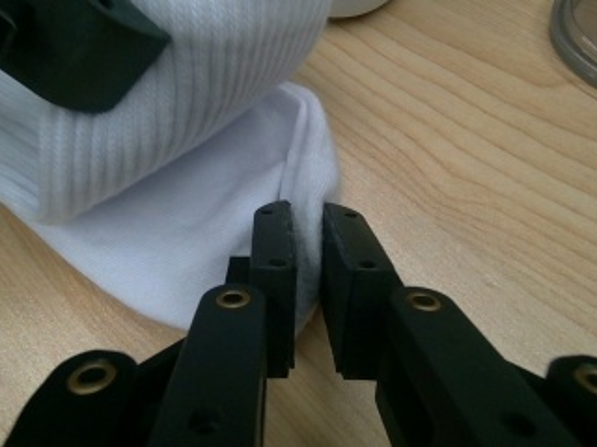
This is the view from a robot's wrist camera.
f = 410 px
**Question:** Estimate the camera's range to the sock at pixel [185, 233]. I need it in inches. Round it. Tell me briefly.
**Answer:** Looking through the camera, the sock at pixel [185, 233] is about 4 inches away.

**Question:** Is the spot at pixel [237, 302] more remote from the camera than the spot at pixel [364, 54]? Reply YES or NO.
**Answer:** NO

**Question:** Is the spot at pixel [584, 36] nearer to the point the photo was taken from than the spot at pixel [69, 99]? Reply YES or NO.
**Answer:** NO

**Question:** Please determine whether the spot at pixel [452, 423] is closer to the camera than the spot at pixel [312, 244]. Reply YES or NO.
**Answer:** YES

